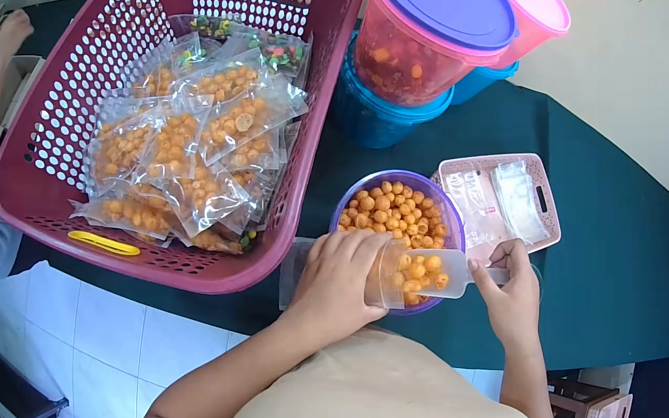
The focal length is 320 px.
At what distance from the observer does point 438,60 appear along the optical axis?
451 millimetres

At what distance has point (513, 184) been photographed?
71.0 centimetres

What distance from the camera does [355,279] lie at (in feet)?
1.074

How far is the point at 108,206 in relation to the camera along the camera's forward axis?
15.69 inches

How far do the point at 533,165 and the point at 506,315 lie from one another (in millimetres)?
574

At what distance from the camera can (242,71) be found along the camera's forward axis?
0.475m

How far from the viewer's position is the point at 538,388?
27.5 cm

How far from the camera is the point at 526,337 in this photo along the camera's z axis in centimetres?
28.3

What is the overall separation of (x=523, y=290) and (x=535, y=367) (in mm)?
94

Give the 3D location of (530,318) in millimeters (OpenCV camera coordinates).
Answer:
(209, 118, 287)

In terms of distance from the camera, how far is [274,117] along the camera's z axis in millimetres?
459

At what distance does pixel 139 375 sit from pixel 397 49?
1.586 m

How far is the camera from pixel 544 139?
78.7cm

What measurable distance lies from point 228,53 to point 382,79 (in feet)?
1.092

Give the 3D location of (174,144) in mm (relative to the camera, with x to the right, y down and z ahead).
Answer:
(-223, -90, 402)

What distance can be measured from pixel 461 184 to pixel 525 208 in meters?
0.198

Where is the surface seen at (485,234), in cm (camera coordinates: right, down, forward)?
(35.0, 5.7, 69.0)
